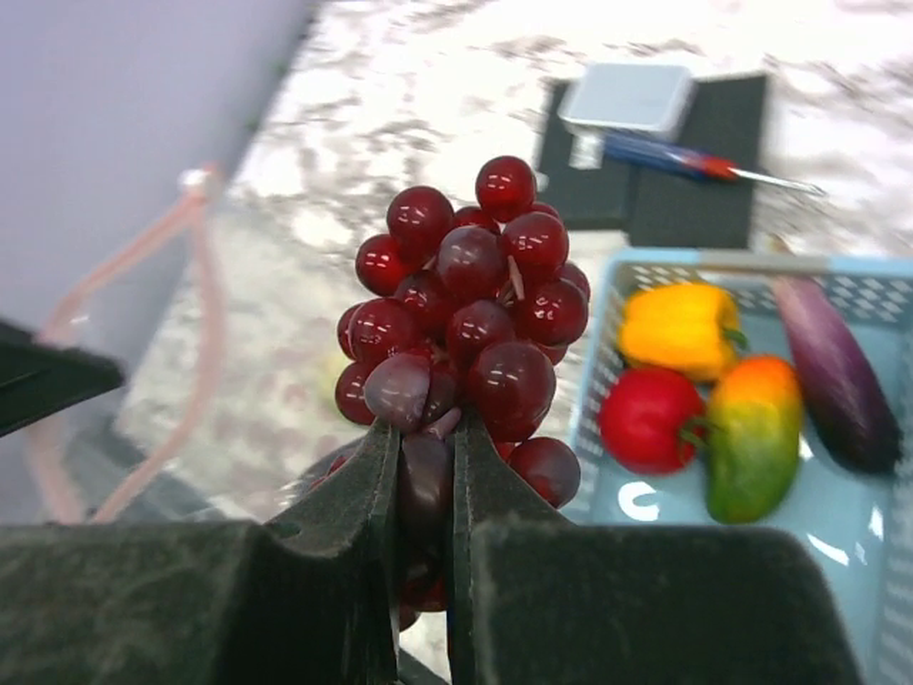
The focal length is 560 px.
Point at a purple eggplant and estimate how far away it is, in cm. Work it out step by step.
Location: (848, 407)
Endpoints: (787, 277), (878, 472)
Span in the image = √((878 − 787)² + (472 − 277)²) = 215 px
Physical span ≈ 13.9 cm
Depth = focal length × physical span ÷ span in the image = 560 × 13.9 ÷ 215 = 36.2 cm
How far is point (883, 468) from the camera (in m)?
0.359
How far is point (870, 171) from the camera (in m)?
0.441
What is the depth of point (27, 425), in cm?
29.6
